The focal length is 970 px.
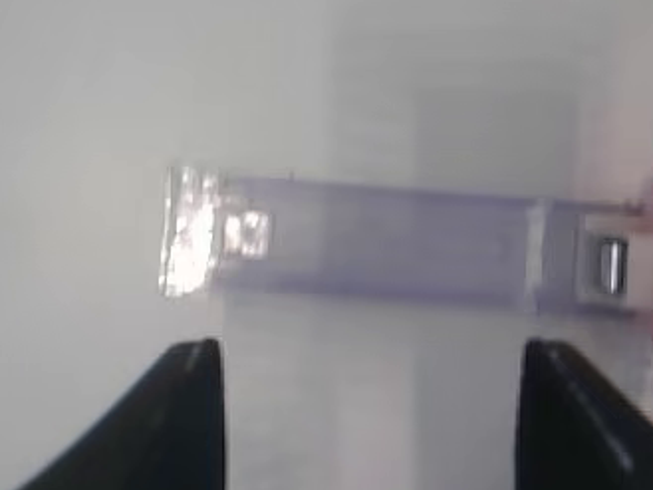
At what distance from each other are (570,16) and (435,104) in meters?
0.05

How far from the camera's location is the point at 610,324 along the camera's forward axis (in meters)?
0.30

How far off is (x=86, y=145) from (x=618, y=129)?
0.532 ft

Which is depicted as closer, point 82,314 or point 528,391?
point 528,391

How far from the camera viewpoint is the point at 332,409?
30.3 centimetres

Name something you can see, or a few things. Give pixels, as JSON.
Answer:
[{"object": "clear rack", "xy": [386, 241]}]

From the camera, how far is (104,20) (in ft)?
0.95

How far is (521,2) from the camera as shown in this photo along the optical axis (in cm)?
29.1

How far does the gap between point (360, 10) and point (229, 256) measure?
85 mm

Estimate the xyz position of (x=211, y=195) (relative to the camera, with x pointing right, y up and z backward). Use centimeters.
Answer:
(-3.5, 1.5, -29.5)

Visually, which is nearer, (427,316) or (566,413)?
(566,413)

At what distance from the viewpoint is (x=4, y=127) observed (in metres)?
0.29

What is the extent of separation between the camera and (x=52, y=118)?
29.2 centimetres

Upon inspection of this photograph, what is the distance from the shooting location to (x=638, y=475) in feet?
0.28

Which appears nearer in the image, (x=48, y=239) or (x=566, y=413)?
(x=566, y=413)

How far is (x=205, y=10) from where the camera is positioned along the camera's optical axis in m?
0.29

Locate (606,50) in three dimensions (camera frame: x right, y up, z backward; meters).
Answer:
(0.086, 0.060, -0.293)

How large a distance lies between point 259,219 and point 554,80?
10.0cm
